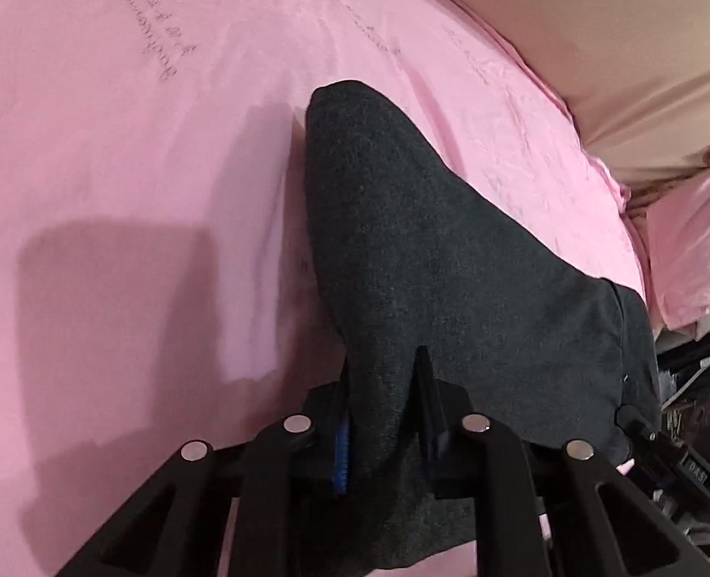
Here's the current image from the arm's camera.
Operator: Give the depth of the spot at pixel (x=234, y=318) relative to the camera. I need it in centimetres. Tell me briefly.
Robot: Estimated at 13.3 centimeters.
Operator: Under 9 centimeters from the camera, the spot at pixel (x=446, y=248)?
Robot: no
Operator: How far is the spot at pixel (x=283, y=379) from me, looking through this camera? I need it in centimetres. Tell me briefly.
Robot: About 13.7 centimeters.
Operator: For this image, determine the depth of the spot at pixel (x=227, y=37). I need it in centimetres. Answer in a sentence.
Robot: I'd estimate 16.7 centimeters.
